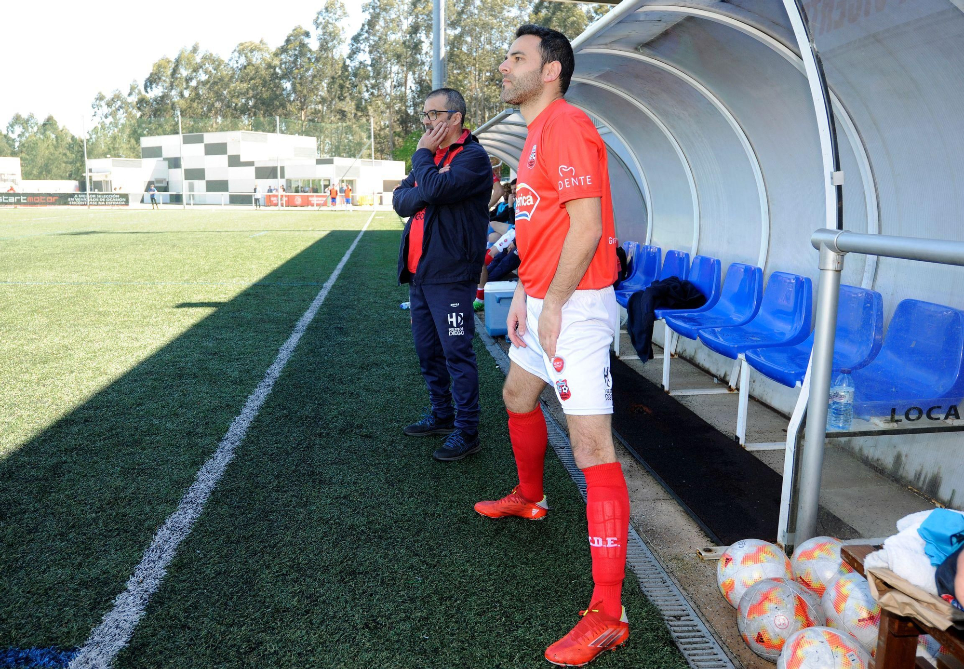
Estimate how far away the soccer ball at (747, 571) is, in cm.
260.5
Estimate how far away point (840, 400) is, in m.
2.96
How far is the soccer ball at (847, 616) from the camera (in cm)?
227.3
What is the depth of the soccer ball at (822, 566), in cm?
255.9
